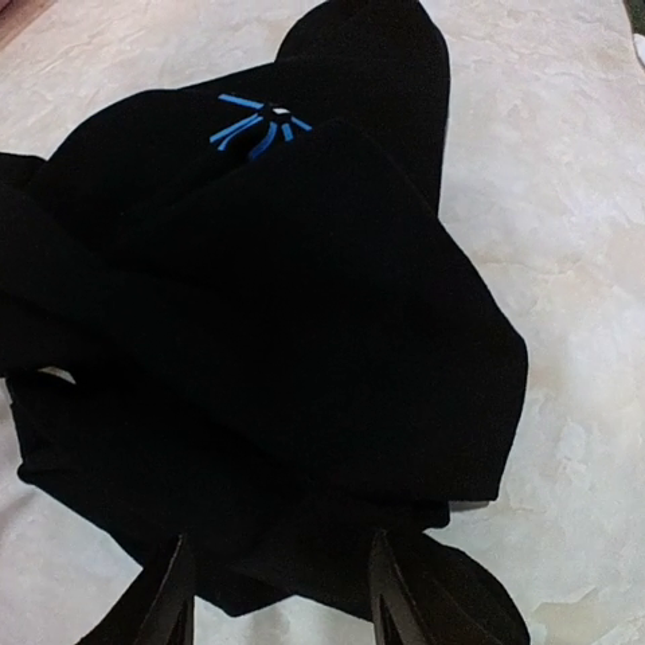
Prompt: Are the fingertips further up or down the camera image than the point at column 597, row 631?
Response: up

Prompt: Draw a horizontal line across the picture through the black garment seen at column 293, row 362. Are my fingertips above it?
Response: no

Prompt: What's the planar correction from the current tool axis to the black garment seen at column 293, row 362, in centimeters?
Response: right 0.4 cm, up 2.3 cm

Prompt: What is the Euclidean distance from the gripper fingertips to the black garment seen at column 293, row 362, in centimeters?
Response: about 5.4 cm

